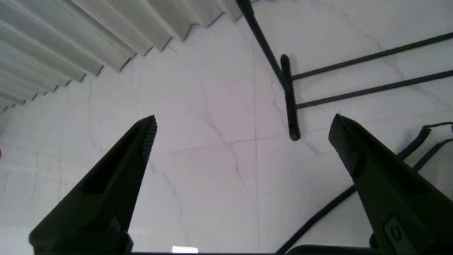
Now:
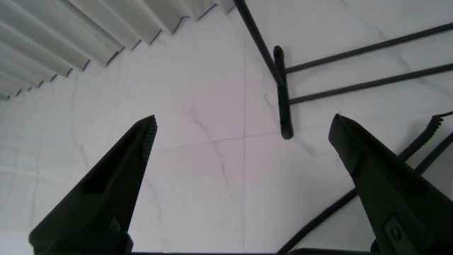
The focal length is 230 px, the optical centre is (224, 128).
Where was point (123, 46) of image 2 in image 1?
[135, 52]
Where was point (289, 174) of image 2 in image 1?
[298, 173]
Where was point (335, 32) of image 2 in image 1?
[337, 42]
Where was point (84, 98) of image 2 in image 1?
[100, 102]
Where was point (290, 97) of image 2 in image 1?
[297, 102]
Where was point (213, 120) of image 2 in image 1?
[226, 124]
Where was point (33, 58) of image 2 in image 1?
[50, 65]
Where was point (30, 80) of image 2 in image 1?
[45, 85]
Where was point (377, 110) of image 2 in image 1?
[375, 115]
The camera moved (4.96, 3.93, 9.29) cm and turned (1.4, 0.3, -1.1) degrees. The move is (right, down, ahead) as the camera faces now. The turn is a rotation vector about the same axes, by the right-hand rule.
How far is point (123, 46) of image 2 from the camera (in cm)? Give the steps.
Same point in image 1: (135, 52)
Lens distortion: small
With the camera's turn undone = (135, 52) rotated by (-1.4, -0.3, 1.1) degrees = (136, 56)
Disparity in x = 136 - 123 = 13 px
Pixels from centre = 136 - 224 = -88 px
Depth = (focal length · move right - pixels from centre · move ahead) / disparity = (230 · 4.96 - (-88) · 9.29) / 13 = (1140.8 - (-817.52)) / 13 = 1958.32 / 13 = 150.6 cm
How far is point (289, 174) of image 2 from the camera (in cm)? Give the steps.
Same point in image 1: (298, 173)
Lens distortion: small
With the camera's turn undone = (298, 173) rotated by (-1.4, -0.3, 1.1) degrees = (296, 180)
Disparity in x = 296 - 289 = 7 px, too small to triangulate
Depth by eye ≈ 76.4 cm
